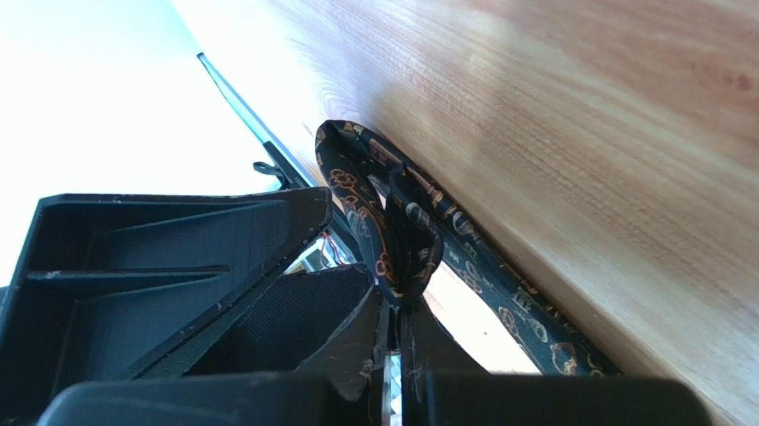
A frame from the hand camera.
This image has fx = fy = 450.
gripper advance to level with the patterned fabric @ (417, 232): 1.2 cm.
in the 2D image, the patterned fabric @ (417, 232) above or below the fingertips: Above.
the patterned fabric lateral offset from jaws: 0.6 cm to the right.
